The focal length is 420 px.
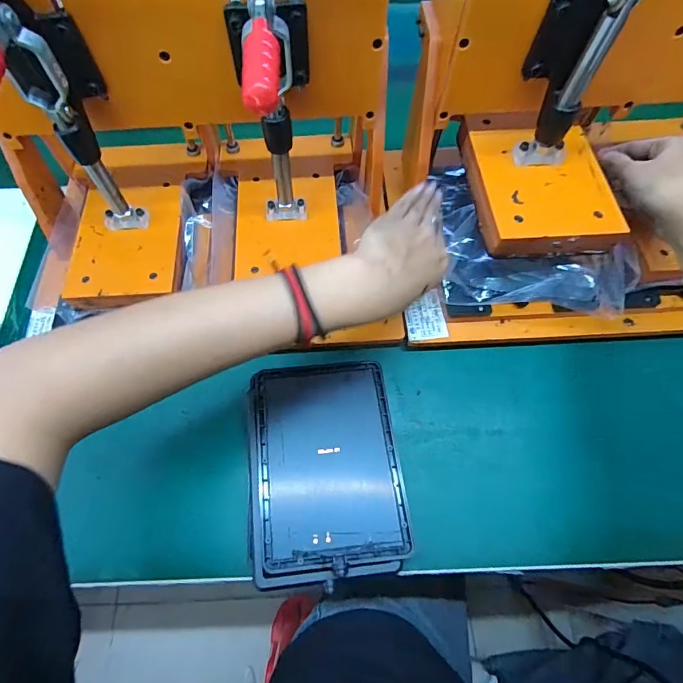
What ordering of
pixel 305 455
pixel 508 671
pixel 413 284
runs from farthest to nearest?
1. pixel 508 671
2. pixel 305 455
3. pixel 413 284

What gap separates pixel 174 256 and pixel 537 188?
33.3 centimetres

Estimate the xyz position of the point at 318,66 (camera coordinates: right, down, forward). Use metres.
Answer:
(-0.019, -0.214, 0.314)

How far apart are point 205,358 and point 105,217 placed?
0.254 meters

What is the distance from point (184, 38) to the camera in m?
0.331

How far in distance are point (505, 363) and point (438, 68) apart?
10.76 inches

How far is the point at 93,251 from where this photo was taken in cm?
38.8

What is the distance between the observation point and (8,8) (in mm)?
229

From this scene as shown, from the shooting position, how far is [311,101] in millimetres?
338

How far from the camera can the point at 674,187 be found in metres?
0.333

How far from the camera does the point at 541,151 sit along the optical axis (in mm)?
359

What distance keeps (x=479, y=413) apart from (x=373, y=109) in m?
0.291

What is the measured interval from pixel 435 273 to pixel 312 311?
12.3 centimetres

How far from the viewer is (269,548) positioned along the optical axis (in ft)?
1.075

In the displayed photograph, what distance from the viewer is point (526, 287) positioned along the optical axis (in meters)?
0.396

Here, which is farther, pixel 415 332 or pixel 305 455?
pixel 415 332

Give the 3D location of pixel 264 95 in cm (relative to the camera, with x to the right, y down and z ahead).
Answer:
(-4.0, -12.8, 20.8)

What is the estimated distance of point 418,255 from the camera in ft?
1.057

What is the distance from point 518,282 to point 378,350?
0.469 feet

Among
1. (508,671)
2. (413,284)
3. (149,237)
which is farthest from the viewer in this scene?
(508,671)

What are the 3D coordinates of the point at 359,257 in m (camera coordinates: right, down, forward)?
(0.012, -0.060, 0.292)

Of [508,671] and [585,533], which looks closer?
[585,533]
